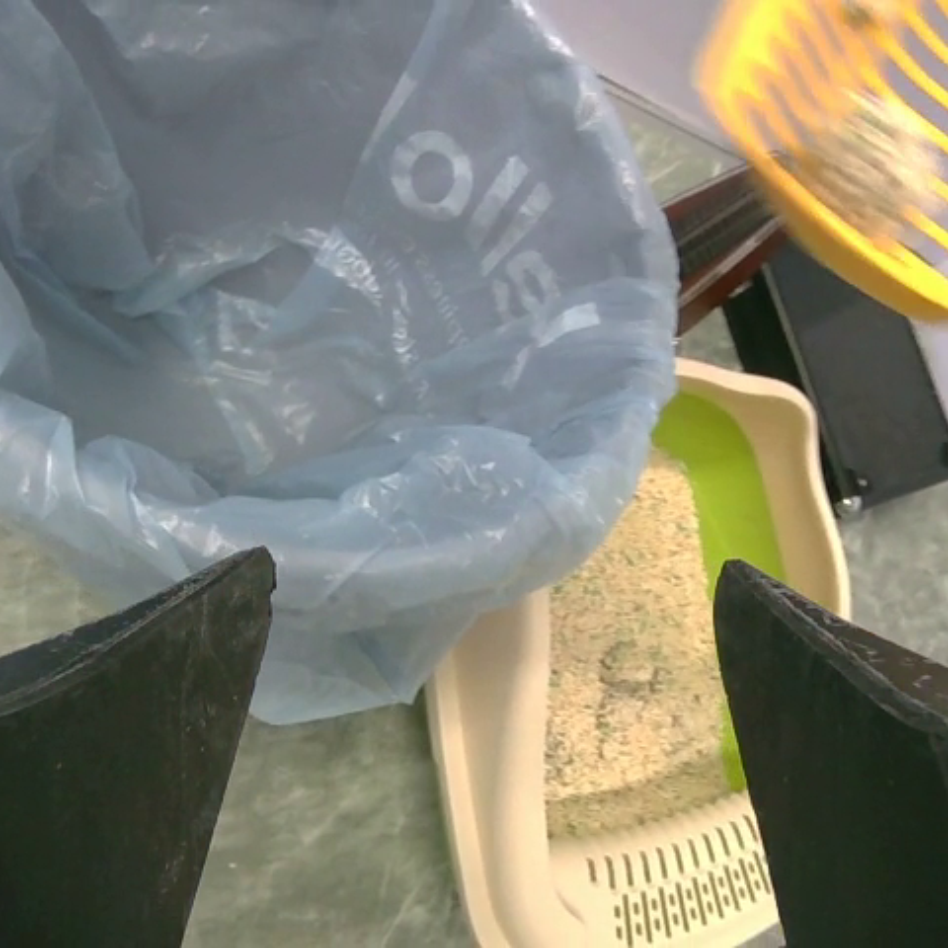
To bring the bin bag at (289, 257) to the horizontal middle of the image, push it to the right.
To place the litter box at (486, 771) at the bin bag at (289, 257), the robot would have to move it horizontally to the left in the image.
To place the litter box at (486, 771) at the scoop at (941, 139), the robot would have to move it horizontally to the right in the image.
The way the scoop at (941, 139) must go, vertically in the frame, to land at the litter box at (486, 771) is down.
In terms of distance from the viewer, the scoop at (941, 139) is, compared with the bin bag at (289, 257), closer.
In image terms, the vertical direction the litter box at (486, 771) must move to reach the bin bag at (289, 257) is up.
